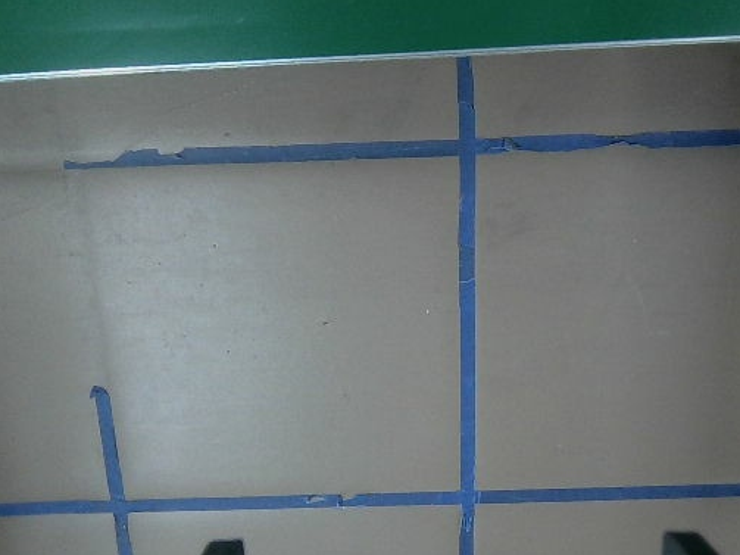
1. What's the as-the-crow-flies distance from the point at (183, 55) to the point at (646, 280) (cm)?
30.5 centimetres
2. Let me know the depth of the point at (646, 280). In cm, please.
43.3 centimetres
3. camera to the point at (99, 167) distance pls
In cm, please.
43.4 centimetres
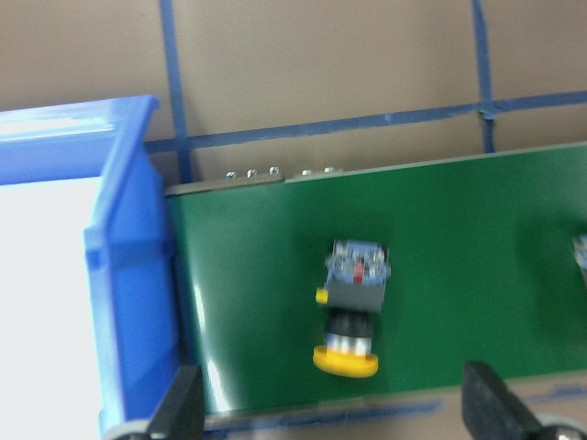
4. What's the as-the-crow-flies distance from the point at (400, 89) to the point at (504, 66) (cm)?
8.5 centimetres
5. Let me know the depth of the point at (105, 352). In cm, please.
20.9 centimetres
6. camera to the point at (400, 89) distance pls
In cm, please.
34.2 centimetres
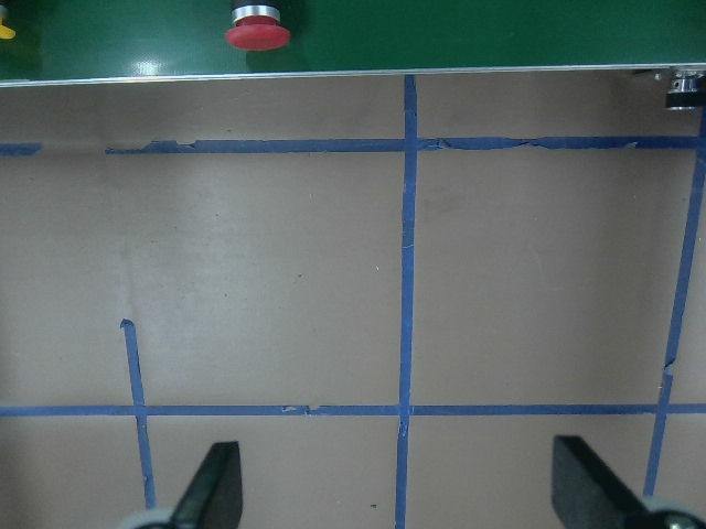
7. What's the as-the-crow-flies distance from the point at (648, 196) to the point at (311, 118) (cm)?
28.4 centimetres
8. Let me know the depth of the point at (656, 324). In cm, please.
45.2 centimetres
9. camera to the point at (648, 196) distance pls
In cm, please.
42.4 centimetres
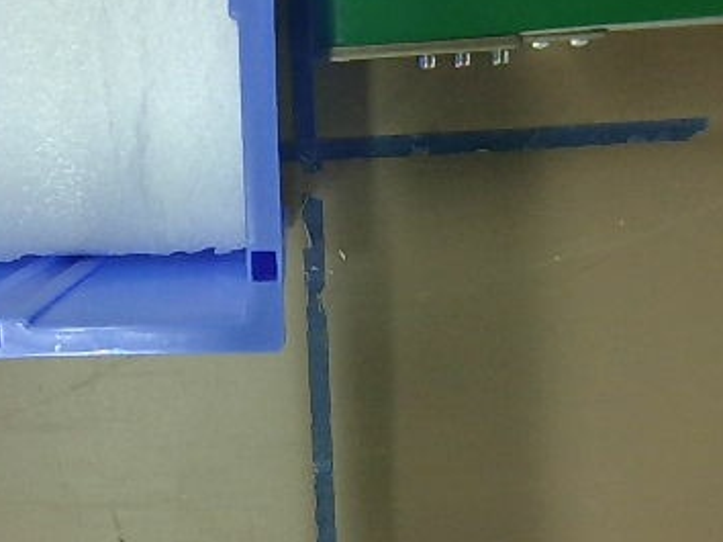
10. What's the as-the-crow-flies distance from the point at (17, 29) to the point at (662, 1) (cm)?
26.1 centimetres
11. Let me know the depth of the point at (681, 150). In cm, please.
45.5 centimetres
12. camera to the point at (17, 29) distance pls
In cm, please.
39.3 centimetres
